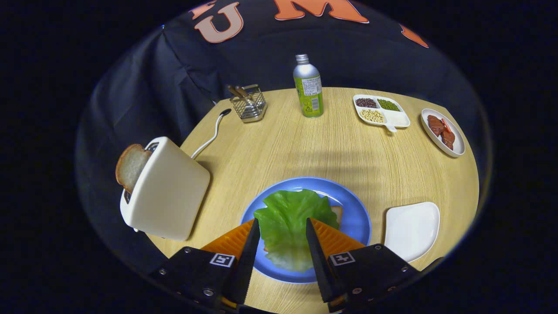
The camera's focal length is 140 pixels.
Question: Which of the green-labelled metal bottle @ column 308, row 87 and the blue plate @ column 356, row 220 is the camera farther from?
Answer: The green-labelled metal bottle.

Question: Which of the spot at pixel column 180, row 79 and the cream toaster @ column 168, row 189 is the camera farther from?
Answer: The spot at pixel column 180, row 79.

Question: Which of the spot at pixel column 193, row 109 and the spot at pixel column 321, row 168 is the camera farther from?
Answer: The spot at pixel column 193, row 109.

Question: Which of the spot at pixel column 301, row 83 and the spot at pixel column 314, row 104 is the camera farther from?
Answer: The spot at pixel column 314, row 104.

